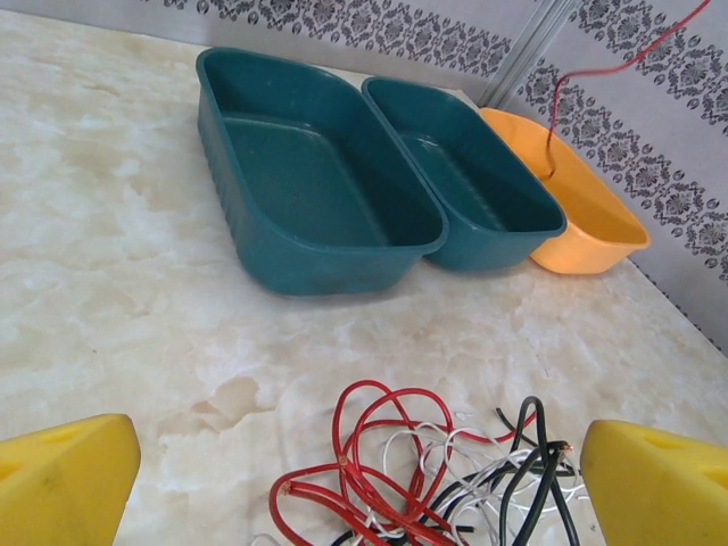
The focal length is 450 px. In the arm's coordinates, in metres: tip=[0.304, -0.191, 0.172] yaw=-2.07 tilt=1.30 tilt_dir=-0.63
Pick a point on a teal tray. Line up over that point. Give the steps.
Teal tray: pixel (332, 213)
Spot straight below the gripper: below the image
Gap right in the image ≈ 0.037 m
Gap up in the image ≈ 0.285 m
Image right, in the arm's axes = (cos(yaw), sin(yaw)) = (cos(-2.07), sin(-2.07)) = (-0.479, -0.878)
Image up, in the arm's axes = (-sin(yaw), cos(yaw)) = (0.878, -0.479)
Move = gap right × image right + gap up × image up = 0.037 × (-0.479, -0.878) + 0.285 × (0.878, -0.479) = (0.233, -0.169) m
New position = tip + move = (0.304, -0.191) + (0.233, -0.169) = (0.537, -0.360) m
Length of the move = √(0.233² + (-0.169)²) = 0.288 m
Lined up already (within 0.02 m)? 0.288 ≥ 0.02, so no
